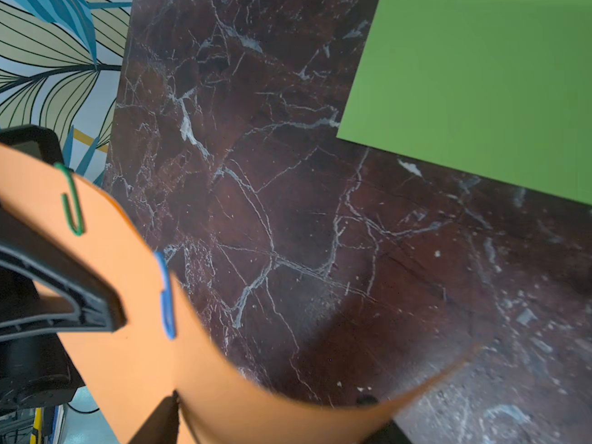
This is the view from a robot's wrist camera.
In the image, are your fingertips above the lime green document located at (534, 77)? nope
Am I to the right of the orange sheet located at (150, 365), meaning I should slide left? yep
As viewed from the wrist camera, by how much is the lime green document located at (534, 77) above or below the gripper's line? up: 8.6 cm
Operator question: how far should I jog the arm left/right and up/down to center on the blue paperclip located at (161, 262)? left: 2.8 cm and up: 4.5 cm
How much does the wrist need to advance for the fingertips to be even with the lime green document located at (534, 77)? about 9.1 cm
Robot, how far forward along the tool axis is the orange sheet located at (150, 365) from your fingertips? about 1.2 cm
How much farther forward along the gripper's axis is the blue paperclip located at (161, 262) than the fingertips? about 0.8 cm
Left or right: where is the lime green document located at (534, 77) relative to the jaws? right
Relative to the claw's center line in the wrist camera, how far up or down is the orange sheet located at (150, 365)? up: 0.5 cm
